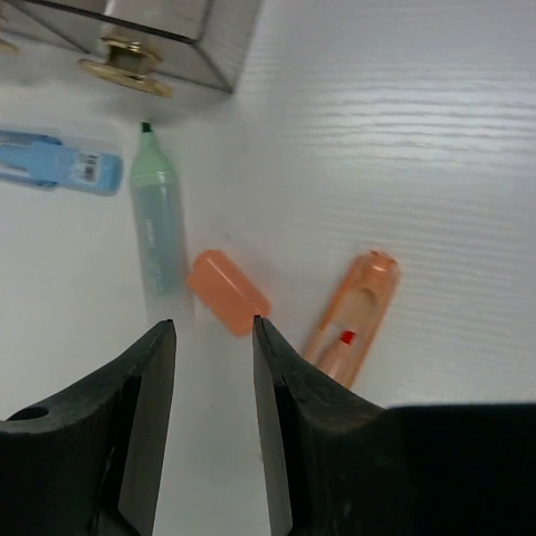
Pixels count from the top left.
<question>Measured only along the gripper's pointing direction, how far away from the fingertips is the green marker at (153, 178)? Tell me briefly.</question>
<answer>Something like 9 centimetres.</answer>
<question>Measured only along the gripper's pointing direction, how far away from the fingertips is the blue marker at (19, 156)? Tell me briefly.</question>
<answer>Something like 11 centimetres.</answer>
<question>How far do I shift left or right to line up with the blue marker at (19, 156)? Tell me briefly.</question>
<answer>Just about 10 centimetres to the left.</answer>
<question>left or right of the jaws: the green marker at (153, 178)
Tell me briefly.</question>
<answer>From what I can see, left.</answer>
